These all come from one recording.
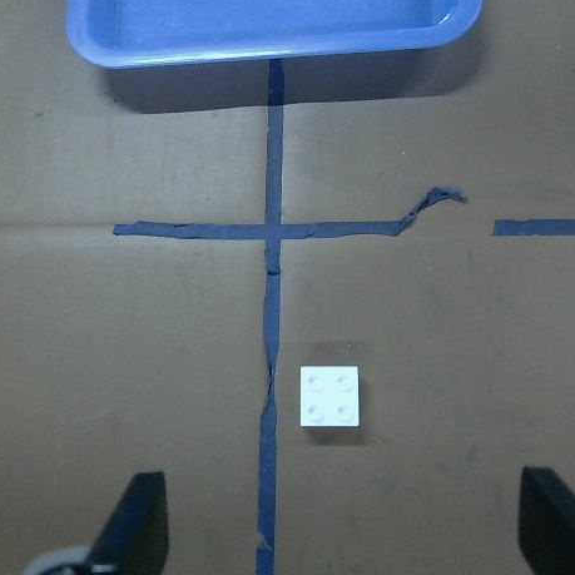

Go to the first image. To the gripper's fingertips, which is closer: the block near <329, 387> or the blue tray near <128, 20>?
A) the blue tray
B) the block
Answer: B
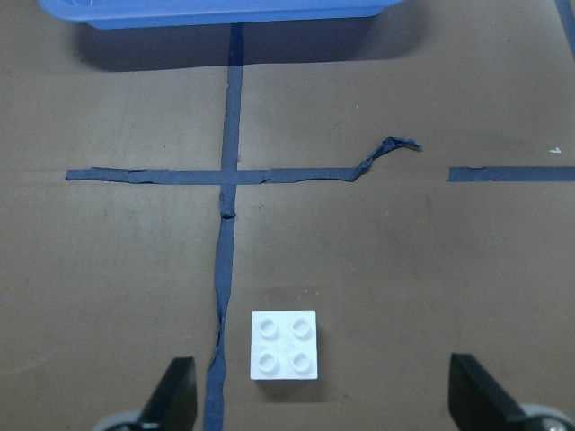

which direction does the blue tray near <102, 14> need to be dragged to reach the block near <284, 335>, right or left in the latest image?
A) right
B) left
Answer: A
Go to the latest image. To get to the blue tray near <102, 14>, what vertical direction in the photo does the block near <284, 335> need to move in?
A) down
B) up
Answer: B
